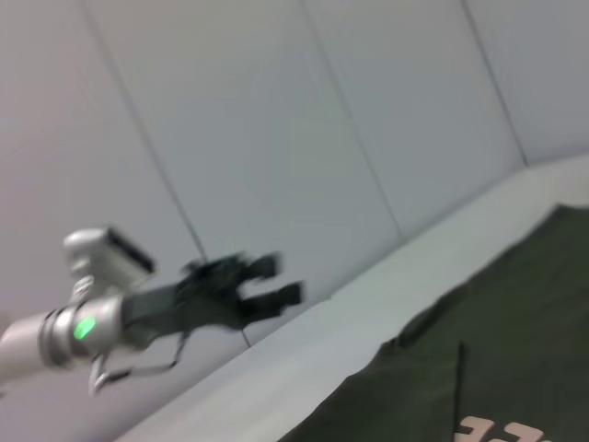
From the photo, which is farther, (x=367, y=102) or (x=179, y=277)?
(x=367, y=102)

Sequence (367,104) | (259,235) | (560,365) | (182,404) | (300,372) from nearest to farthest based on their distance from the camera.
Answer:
(560,365) → (300,372) → (182,404) → (259,235) → (367,104)

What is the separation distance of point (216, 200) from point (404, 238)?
399 mm

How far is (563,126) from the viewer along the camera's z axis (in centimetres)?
117.9

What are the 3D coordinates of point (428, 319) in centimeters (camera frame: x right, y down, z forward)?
(15.3, 11.5, 66.5)

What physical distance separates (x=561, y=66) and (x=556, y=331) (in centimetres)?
78.3

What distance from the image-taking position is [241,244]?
970 mm

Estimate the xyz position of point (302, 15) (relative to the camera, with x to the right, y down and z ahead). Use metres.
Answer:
(0.005, -0.397, 1.073)

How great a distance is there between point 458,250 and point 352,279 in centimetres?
23.1

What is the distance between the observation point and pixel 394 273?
945 mm

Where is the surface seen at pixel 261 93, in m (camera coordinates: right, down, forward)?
(-0.069, -0.236, 1.018)

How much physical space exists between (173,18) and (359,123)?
1.298 feet

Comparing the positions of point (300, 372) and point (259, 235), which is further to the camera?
point (259, 235)

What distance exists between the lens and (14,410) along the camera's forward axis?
0.797 m

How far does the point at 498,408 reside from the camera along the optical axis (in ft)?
1.465

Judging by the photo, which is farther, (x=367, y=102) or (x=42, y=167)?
(x=367, y=102)

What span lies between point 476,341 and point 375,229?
1.764 feet

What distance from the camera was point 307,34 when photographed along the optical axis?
3.525ft

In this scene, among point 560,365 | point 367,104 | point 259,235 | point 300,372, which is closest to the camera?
point 560,365

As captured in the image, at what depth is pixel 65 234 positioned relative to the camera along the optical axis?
849mm

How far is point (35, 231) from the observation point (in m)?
0.831

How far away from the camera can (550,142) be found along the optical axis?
1223 mm

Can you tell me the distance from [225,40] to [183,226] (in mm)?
341
